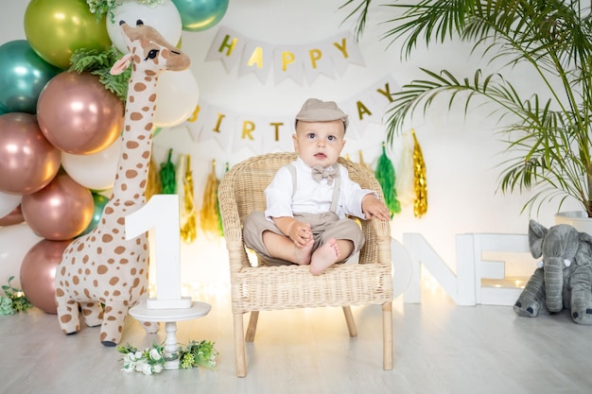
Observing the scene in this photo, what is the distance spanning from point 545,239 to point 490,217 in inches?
34.5

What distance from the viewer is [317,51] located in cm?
366

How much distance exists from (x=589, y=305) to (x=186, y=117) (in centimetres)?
192

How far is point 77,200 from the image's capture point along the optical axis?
9.59 ft

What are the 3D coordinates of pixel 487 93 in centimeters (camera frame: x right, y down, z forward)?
(105, -57, 366)

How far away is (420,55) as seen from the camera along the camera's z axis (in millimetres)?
3695

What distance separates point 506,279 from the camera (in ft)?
12.2

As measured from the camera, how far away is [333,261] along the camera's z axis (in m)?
2.05

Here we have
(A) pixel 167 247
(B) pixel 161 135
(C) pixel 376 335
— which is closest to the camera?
(A) pixel 167 247

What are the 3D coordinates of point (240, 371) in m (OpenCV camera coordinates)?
(-0.18, 0.55, 2.11)

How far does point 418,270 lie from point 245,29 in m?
1.59

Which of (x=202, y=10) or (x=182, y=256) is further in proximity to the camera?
(x=182, y=256)

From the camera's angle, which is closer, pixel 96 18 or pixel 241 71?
pixel 96 18

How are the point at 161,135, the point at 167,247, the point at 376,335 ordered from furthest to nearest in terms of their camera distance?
the point at 161,135, the point at 376,335, the point at 167,247

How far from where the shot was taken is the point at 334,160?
2.39 meters

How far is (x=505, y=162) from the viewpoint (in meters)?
3.73

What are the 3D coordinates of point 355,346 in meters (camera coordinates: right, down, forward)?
(0.22, 0.55, 2.47)

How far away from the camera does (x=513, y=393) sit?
1924mm

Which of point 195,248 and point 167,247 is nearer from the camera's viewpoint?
point 167,247

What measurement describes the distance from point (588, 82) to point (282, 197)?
162 centimetres

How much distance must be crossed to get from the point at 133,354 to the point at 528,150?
99.0 inches

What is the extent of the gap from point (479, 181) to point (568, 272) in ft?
3.27

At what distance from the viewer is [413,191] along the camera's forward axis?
12.2 feet
